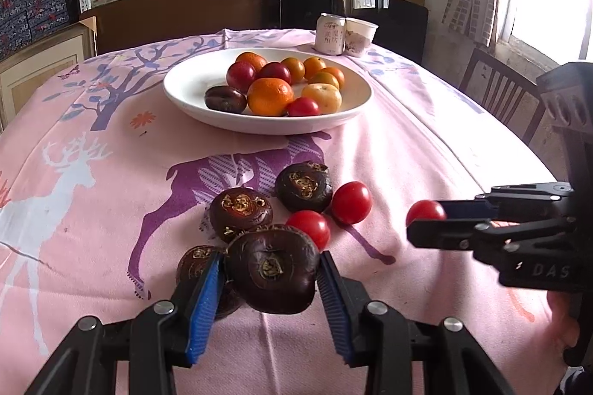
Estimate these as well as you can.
Does the dark fruit @ x=272, y=264 fit in 2 cm of space side to side? Answer: no
Does the red tomato @ x=352, y=200 have a width larger than 2 cm? Answer: yes
